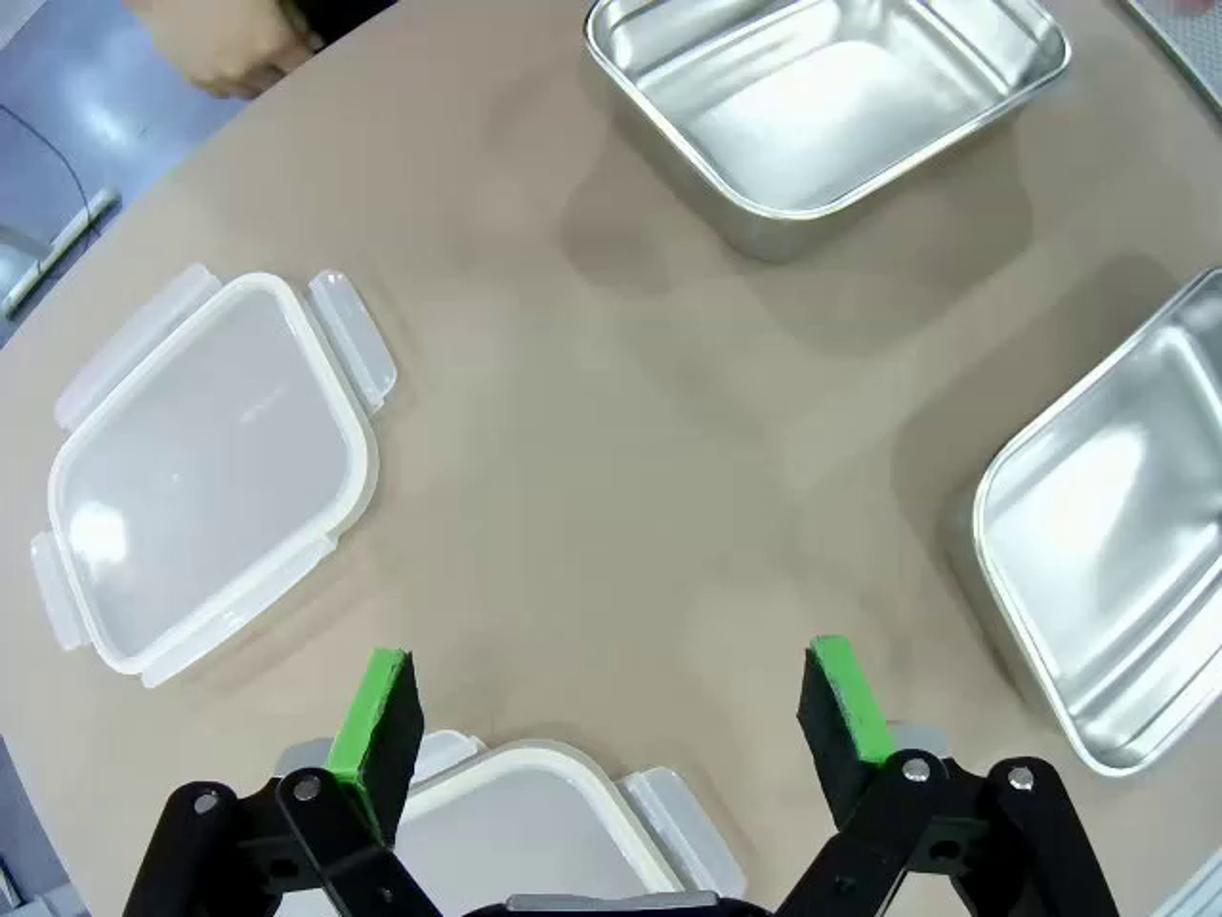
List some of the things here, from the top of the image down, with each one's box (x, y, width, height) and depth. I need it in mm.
1. rectangular metal container: [584, 0, 485, 260], 267 mm
2. rectangular metal container: [949, 269, 273, 507], 229 mm
3. clear plastic lid: [48, 273, 328, 411], 270 mm
4. clear plastic lid: [277, 739, 407, 178], 240 mm

